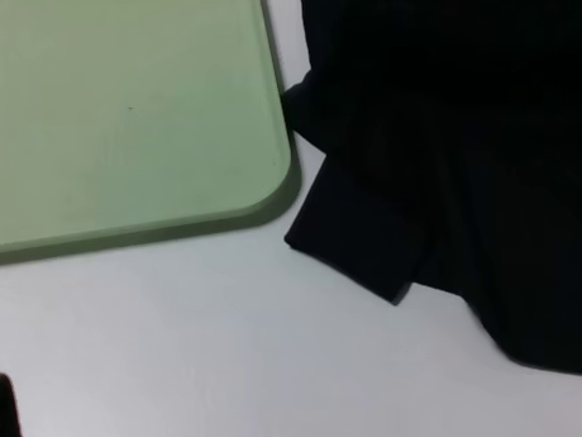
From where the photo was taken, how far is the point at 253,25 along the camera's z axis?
46.9cm

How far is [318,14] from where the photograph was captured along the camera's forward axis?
1.512 feet

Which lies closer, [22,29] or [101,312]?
[101,312]

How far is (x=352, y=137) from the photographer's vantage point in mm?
427

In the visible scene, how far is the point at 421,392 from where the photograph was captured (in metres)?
0.36

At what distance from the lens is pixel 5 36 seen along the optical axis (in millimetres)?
462

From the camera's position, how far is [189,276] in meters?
0.39

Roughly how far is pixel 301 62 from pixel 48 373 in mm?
225

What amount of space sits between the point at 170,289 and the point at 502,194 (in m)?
0.18

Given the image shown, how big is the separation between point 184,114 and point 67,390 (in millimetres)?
164

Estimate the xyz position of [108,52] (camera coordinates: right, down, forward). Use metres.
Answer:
(-0.108, -0.098, 0.457)

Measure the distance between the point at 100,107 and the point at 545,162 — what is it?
0.807 ft

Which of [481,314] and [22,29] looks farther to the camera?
[22,29]

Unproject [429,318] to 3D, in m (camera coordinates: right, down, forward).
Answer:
(0.067, 0.049, 0.374)

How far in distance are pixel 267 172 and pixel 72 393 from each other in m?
0.15

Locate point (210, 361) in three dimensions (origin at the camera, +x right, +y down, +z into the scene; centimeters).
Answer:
(-3.8, 6.8, 36.5)

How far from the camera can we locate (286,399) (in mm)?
355

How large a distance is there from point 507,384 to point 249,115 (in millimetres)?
199

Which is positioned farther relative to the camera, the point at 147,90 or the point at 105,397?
the point at 147,90

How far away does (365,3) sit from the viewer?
1.392ft

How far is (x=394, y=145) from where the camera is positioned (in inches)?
16.66
